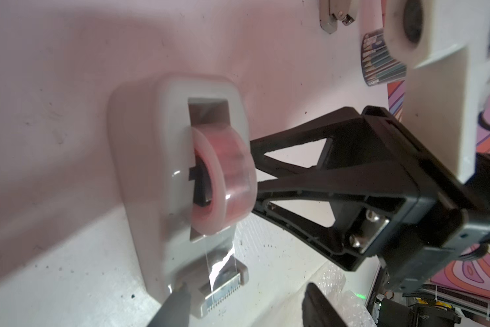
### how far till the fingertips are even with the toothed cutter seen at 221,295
18 mm ahead.

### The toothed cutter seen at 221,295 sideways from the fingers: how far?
12 mm to the left, approximately.

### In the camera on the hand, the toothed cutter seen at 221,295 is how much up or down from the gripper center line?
A correction of 25 mm down.

